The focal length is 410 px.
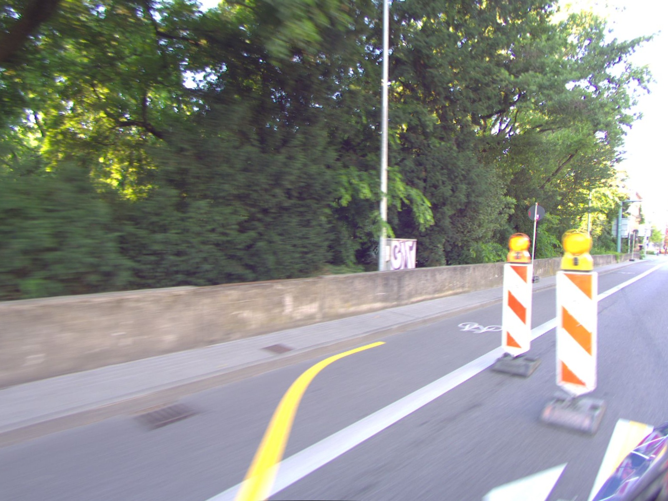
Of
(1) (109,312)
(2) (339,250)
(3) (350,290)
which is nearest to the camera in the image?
(1) (109,312)

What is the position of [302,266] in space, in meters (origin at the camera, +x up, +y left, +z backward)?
(-0.34, 0.70, -9.23)

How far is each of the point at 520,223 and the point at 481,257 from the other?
6196 millimetres

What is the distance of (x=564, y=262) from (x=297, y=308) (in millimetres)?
18881

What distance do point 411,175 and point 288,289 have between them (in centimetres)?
684

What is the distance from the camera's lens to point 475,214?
1501 centimetres

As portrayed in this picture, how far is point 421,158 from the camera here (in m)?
12.3

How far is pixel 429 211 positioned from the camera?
40.4 feet

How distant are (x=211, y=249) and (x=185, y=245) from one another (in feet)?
2.04

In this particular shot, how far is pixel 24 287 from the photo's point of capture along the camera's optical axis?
15.6 feet

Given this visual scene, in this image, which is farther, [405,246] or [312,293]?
[405,246]

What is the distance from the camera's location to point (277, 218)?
851cm

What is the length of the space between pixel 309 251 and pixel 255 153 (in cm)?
260

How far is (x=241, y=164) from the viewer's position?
25.7 feet

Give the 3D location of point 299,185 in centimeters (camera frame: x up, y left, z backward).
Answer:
(131, 74, -864)

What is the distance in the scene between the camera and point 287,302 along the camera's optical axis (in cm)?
667

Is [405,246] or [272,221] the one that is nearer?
[272,221]

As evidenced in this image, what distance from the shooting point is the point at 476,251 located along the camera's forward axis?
44.7 ft

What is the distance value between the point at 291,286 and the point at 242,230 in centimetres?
219

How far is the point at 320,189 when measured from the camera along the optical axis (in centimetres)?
917

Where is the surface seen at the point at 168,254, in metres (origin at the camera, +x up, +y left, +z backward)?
(-0.07, 2.70, -6.63)

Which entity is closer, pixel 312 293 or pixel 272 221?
pixel 312 293

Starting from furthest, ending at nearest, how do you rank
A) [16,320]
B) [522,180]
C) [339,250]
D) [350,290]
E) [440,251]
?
[522,180], [440,251], [339,250], [350,290], [16,320]
